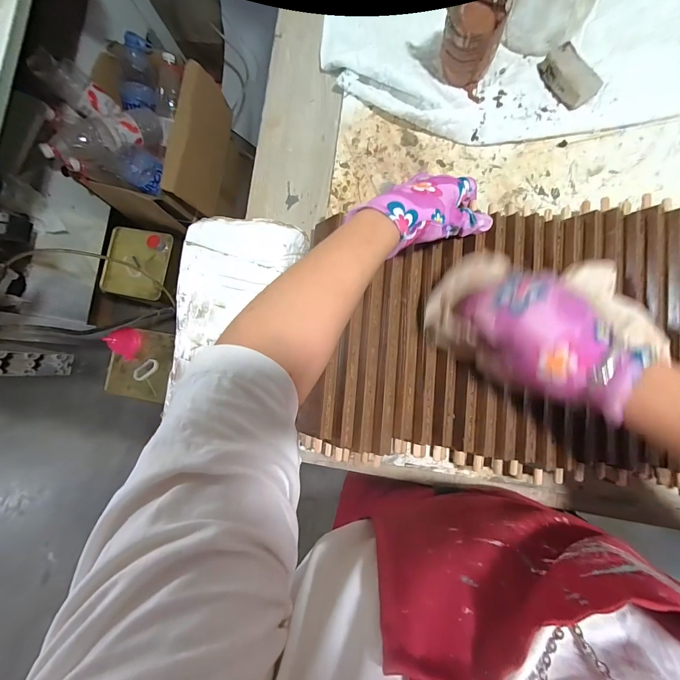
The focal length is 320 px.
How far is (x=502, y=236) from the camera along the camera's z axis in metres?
0.343

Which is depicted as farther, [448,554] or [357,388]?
[357,388]

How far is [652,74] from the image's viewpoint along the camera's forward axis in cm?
37.8

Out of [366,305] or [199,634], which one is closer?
[199,634]

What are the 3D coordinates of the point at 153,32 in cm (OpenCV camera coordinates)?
(-69.4, -114.7, 123.3)

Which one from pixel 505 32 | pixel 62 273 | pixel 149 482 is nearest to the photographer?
pixel 149 482

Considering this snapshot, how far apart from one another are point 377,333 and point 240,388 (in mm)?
205

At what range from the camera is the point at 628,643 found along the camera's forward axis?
147 millimetres

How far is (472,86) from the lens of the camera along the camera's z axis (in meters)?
0.407

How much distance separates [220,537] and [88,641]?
50mm

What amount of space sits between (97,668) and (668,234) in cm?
51.3

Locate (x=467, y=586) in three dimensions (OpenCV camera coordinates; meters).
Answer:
(0.064, 0.124, 0.157)

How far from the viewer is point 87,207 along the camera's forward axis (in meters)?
1.086

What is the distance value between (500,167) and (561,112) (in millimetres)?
91

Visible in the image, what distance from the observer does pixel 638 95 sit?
374 mm

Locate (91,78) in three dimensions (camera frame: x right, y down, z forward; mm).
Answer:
(-737, -777, 982)

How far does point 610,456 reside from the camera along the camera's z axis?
30.5cm

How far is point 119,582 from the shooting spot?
0.397ft

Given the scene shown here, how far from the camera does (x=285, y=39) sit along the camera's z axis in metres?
0.467

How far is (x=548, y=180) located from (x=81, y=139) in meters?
1.172

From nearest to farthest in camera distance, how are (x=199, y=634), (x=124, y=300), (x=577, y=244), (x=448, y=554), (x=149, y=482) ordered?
(x=199, y=634) → (x=149, y=482) → (x=448, y=554) → (x=577, y=244) → (x=124, y=300)

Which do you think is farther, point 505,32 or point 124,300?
point 124,300

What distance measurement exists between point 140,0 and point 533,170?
5.211ft
